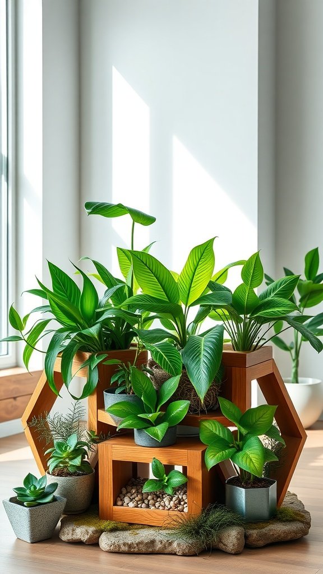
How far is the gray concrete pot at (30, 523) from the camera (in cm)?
205.3
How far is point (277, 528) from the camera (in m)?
2.041
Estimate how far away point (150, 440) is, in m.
2.094
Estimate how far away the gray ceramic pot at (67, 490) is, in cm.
218.6
